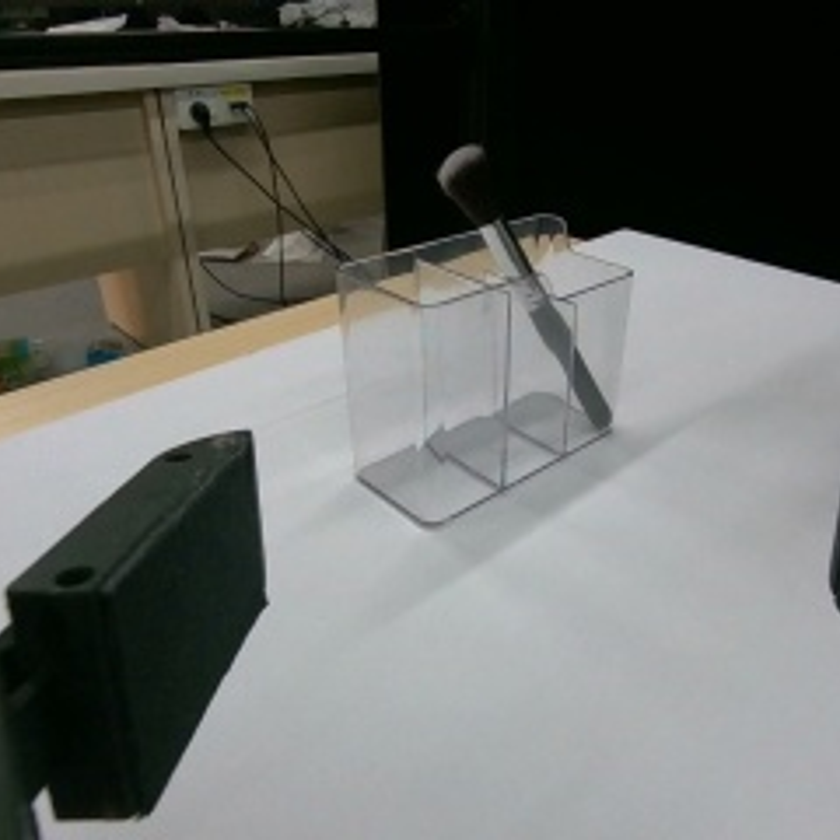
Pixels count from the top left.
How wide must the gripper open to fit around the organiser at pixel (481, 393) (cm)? Approximately 13.2 cm.
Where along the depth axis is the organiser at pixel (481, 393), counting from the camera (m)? 0.309 m, roughly.
